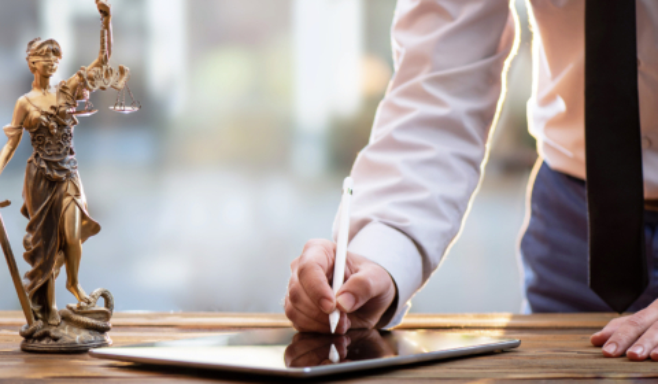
The spot at pixel (623, 87) is further than the statue base near (73, 328) by how much? (in centimetres)
Answer:
15.3 cm
does the spot at pixel (657, 93) sit closer to the lens than the tablet does
Return a boolean.
Answer:
false
What distance is the white stylus from the camera at? (in centimetres)
Answer:
84.3 cm
